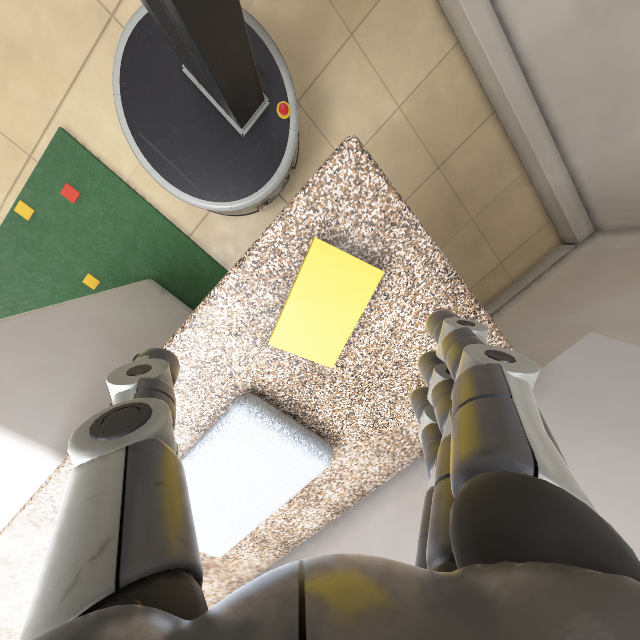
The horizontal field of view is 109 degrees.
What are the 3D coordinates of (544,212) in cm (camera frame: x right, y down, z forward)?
(120.2, -57.5, 122.4)

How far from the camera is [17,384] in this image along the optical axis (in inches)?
20.10

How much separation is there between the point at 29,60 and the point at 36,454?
4.692 ft

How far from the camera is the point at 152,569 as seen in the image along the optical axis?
0.05 meters

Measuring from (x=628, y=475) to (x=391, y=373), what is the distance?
0.26 metres

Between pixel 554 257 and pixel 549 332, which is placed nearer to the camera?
pixel 549 332

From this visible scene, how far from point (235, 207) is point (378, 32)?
0.93m

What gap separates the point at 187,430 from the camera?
356mm

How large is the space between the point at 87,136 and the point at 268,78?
838 mm

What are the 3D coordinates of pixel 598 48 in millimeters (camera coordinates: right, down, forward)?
(925, -902, 760)

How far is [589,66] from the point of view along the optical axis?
0.80m

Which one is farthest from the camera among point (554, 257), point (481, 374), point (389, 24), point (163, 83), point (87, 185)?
point (554, 257)

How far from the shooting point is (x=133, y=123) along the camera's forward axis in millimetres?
758

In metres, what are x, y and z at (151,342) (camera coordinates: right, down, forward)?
(-0.639, 0.085, 0.868)

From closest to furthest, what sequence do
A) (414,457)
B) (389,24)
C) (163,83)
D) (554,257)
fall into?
(414,457) < (163,83) < (389,24) < (554,257)

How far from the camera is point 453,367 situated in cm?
10.0

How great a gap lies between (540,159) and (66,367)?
195.8 centimetres

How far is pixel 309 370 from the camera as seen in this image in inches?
13.29

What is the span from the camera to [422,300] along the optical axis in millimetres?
315

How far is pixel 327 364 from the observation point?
302mm

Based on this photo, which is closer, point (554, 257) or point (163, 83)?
point (163, 83)

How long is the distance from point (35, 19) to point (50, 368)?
1303 millimetres

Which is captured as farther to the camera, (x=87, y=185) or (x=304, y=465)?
(x=87, y=185)
